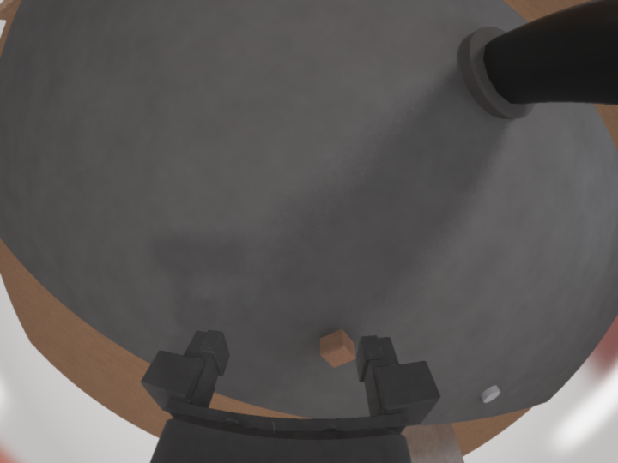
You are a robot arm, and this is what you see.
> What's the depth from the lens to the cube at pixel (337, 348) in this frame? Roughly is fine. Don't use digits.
Twenty-two centimetres.
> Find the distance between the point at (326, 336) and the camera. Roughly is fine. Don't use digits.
Twenty-four centimetres.
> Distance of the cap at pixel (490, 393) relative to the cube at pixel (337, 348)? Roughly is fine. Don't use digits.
Thirty-eight centimetres.
